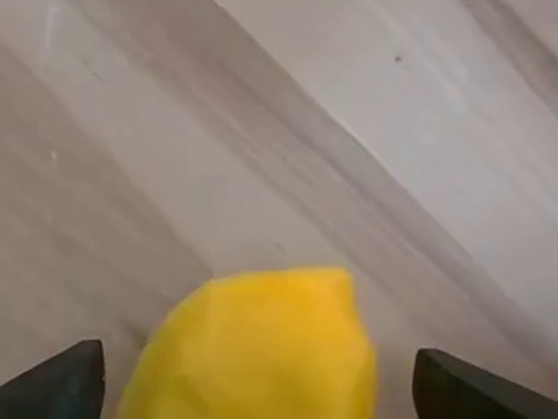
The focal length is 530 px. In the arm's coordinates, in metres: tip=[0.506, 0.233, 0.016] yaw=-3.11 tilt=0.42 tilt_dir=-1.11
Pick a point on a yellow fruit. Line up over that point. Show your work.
Yellow fruit: pixel (238, 410)
Where the gripper would land: (266, 362)
Error right in the image ~ -0.002 m
Error up in the image ~ -0.004 m
Image right, in the arm's axes = (cos(yaw), sin(yaw)) = (cos(-3.11), sin(-3.11)) = (-1.000, -0.032)
Image up, in the arm's axes = (-sin(yaw), cos(yaw)) = (0.032, -1.000)
Move = error right * image right + error up * image up = -0.002 * (-1.000, -0.032) + (-0.004) * (0.032, -1.000) = (0.002, 0.004) m
New position = tip + move = (0.506, 0.233) + (0.002, 0.004) = (0.508, 0.237) m
Distance to move = sqrt(0.002**2 + 0.004**2) = 0.004 m
Lined up already (within 0.02 m)? 0.004 < 0.02, so yes
